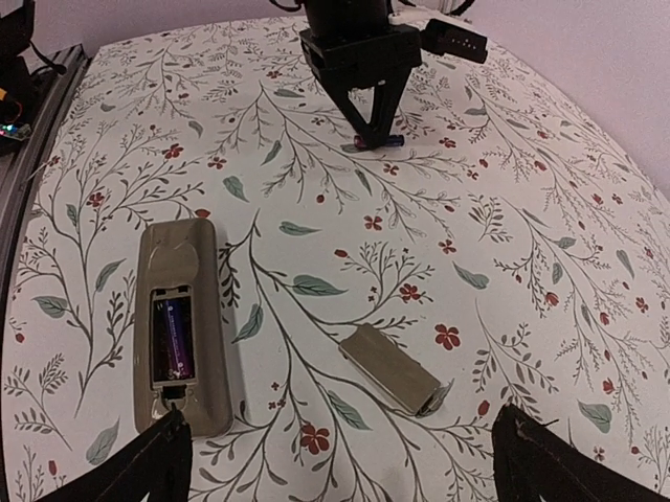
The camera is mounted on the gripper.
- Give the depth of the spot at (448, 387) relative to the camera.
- 18.1 centimetres
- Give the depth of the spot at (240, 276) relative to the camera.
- 21.0 centimetres
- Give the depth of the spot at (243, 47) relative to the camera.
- 41.7 centimetres
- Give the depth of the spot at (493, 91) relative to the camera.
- 41.4 centimetres
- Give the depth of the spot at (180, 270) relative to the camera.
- 18.3 centimetres
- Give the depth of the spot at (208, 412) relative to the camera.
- 14.3 centimetres
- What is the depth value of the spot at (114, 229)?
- 22.0 centimetres
